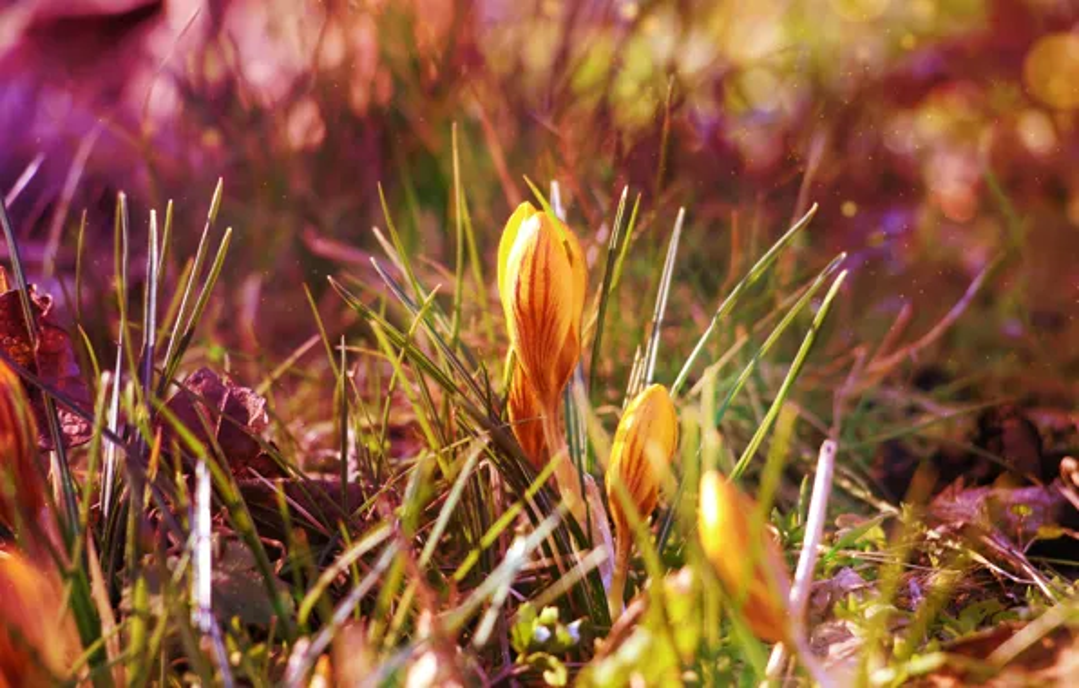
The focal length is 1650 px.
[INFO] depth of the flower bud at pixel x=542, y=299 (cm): 27
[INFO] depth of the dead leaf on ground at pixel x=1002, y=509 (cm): 35
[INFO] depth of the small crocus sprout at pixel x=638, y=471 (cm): 27
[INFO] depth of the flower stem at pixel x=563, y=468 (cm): 29
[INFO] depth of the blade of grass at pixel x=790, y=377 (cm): 28
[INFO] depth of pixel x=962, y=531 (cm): 34
